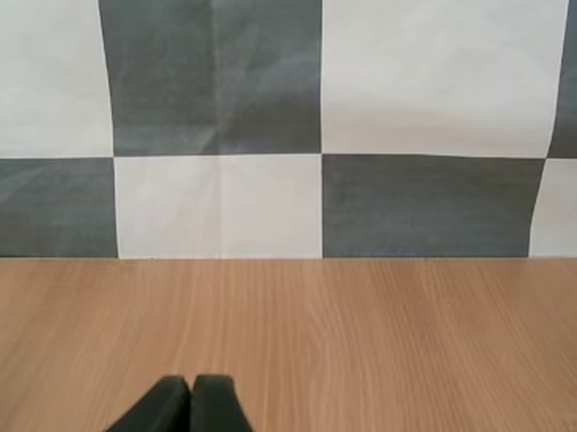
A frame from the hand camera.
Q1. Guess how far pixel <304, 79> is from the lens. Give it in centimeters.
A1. Roughly 42.6 centimeters.

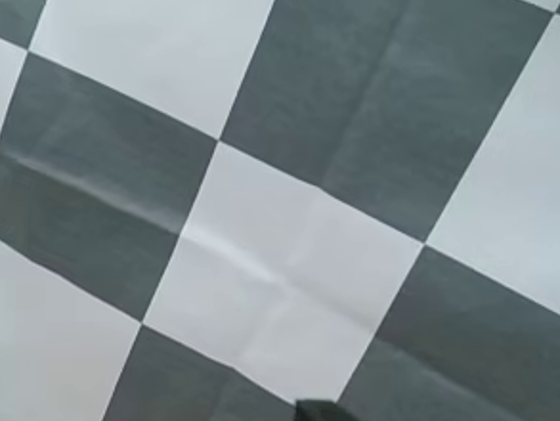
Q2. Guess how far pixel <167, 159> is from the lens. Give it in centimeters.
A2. Roughly 51.0 centimeters.

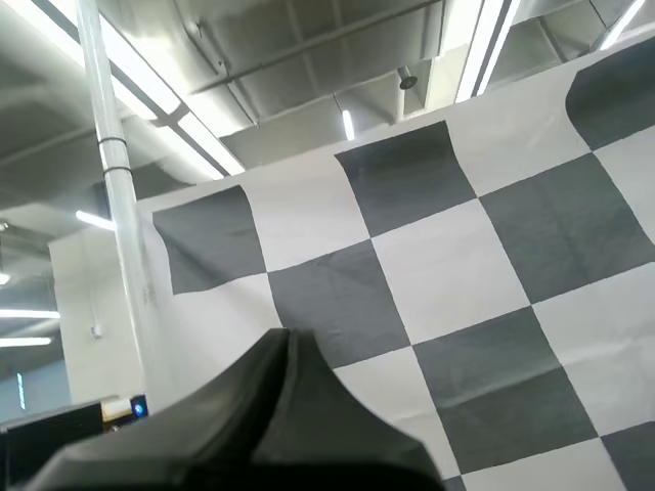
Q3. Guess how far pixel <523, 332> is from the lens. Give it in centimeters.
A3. Roughly 49.6 centimeters.

